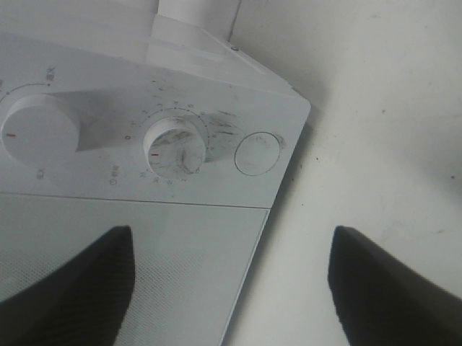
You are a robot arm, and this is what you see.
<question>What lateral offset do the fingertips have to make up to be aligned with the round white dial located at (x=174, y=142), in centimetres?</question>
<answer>3.2 left</answer>
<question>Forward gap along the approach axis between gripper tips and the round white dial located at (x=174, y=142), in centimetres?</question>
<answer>10.5</answer>
